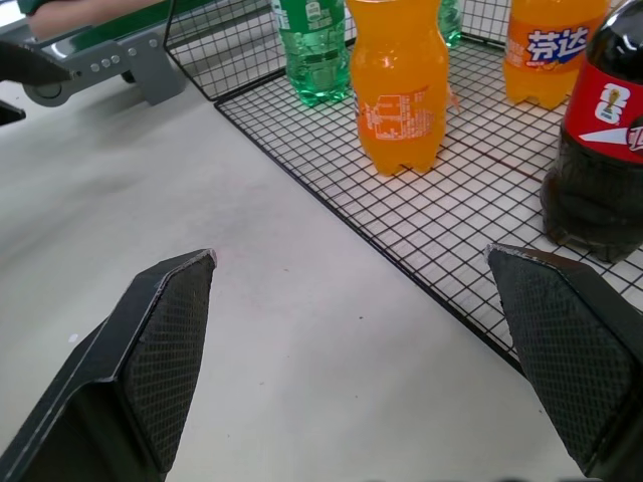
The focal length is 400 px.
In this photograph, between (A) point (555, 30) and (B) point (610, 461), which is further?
(A) point (555, 30)

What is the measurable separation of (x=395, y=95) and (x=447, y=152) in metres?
0.08

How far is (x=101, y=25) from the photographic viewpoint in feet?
1.40

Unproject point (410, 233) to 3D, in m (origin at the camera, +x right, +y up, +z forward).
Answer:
(0.057, 0.004, 0.240)

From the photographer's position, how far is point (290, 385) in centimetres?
18.6

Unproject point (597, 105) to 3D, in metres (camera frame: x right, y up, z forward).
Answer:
(0.118, 0.056, 0.164)

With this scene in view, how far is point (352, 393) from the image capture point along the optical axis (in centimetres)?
17.7

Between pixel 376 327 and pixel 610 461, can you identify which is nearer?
pixel 610 461

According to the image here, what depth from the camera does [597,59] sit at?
6.30 inches

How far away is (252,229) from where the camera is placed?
10.45 inches

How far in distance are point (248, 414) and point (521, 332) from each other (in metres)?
0.13

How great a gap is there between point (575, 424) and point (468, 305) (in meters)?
0.14

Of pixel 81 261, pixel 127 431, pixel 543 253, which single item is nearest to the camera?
pixel 127 431

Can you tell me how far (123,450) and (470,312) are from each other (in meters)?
0.17

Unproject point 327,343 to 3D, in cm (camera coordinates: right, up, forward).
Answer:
(0.6, -5.1, 19.7)

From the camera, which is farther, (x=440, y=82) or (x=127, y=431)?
(x=440, y=82)

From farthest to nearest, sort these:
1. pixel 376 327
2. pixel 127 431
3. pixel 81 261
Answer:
pixel 81 261, pixel 376 327, pixel 127 431

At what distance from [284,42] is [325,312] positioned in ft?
0.86

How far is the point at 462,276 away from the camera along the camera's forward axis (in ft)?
0.70

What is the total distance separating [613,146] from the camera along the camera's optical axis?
0.540 feet

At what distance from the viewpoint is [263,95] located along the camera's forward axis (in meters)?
0.40

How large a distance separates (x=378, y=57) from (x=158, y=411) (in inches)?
8.40

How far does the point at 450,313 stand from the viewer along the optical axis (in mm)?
198
